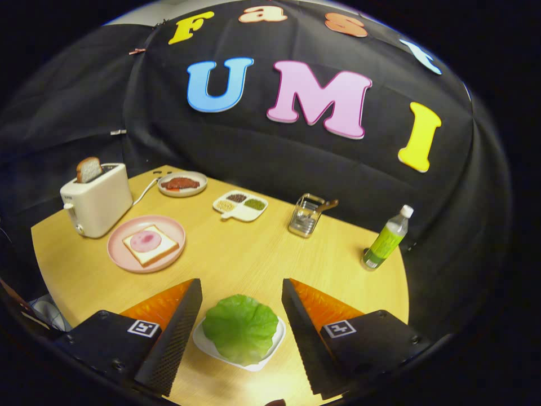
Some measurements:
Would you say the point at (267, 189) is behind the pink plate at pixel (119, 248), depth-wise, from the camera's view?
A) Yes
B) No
A
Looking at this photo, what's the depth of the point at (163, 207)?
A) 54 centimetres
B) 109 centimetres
A
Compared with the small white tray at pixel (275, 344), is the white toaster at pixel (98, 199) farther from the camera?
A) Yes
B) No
A
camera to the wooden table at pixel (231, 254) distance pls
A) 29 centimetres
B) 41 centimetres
B
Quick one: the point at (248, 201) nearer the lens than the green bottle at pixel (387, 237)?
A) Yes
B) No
B
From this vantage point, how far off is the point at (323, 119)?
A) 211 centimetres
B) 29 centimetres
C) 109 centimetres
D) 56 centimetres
D
